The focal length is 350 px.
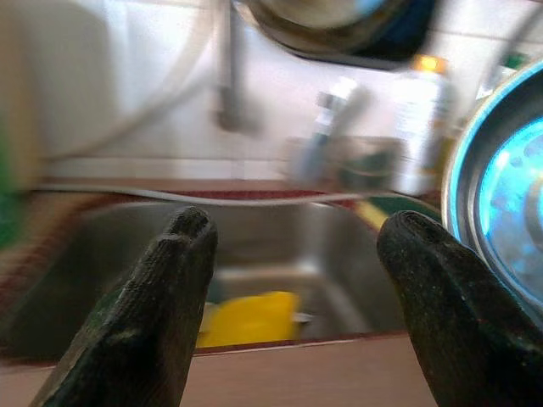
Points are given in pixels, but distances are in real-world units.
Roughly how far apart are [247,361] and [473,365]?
197 mm

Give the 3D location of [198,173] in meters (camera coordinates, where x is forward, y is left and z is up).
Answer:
(0.597, 0.134, 0.046)

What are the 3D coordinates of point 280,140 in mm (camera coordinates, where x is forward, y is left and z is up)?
(603, -10, 105)

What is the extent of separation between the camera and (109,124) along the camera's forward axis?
21.21 inches

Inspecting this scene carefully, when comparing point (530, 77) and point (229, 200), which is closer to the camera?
point (530, 77)

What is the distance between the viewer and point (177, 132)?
56.4cm

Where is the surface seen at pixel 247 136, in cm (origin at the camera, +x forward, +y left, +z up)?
(58.9, 4.7, 11.0)

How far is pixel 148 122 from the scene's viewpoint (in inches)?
21.61

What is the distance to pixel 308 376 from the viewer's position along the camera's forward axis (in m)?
0.225

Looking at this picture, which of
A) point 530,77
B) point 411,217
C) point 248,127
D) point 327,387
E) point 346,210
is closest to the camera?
point 411,217

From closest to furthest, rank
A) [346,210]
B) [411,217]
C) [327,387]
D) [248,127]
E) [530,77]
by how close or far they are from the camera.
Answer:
[411,217] → [530,77] → [327,387] → [346,210] → [248,127]

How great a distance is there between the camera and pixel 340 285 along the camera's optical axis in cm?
53.3

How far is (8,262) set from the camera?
12.82 inches

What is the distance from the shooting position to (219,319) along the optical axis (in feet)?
1.424

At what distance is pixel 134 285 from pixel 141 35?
1.772 feet

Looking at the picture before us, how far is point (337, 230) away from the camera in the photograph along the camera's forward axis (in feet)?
1.758

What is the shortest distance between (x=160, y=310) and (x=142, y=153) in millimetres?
551

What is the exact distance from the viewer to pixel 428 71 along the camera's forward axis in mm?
539

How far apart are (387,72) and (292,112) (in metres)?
0.181

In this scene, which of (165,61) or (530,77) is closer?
(530,77)

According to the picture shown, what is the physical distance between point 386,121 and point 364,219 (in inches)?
9.51

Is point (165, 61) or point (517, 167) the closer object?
point (517, 167)
